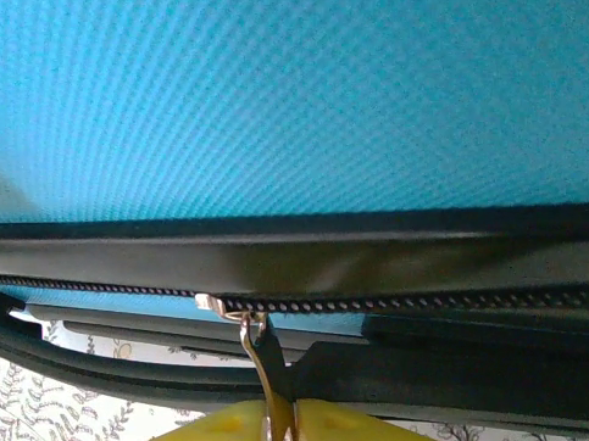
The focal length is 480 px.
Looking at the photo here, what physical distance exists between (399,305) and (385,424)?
2.1 cm

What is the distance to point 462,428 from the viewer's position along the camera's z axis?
142 millimetres

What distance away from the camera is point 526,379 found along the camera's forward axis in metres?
0.089

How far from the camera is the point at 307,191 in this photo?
6.2cm

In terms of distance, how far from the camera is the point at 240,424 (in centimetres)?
7.7

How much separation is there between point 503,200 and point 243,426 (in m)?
0.052

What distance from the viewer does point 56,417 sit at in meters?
0.206

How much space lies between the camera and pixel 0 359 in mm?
240

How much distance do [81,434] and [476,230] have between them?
0.199m

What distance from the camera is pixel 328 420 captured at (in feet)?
0.257

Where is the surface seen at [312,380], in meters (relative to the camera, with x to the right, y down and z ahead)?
(0.004, 0.033, 0.096)

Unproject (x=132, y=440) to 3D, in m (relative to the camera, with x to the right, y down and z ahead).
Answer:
(-0.065, 0.089, 0.185)

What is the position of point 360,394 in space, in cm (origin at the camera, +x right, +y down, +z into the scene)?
(1.3, 3.4, 9.4)

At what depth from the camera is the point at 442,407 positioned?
0.091m

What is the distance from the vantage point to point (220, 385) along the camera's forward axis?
10.6 centimetres

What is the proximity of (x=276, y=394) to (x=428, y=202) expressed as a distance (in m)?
0.046

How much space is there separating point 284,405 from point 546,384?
4.9cm

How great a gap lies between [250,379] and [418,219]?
59mm
